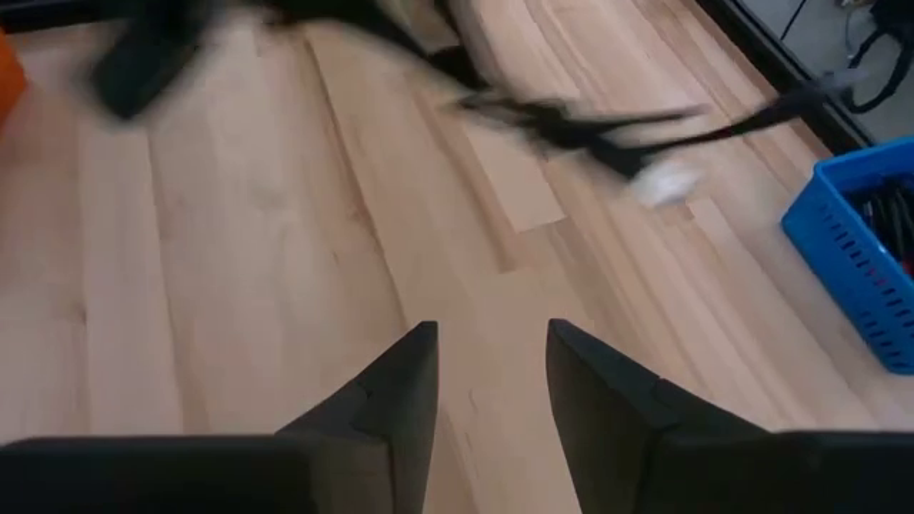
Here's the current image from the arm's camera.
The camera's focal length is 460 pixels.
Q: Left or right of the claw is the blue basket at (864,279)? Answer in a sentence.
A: From the hand's current position, the blue basket at (864,279) is to the right.
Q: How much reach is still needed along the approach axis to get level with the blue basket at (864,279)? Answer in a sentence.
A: Looking down the gripper's axis, the fingertips are behind the blue basket at (864,279) by 17.7 cm.
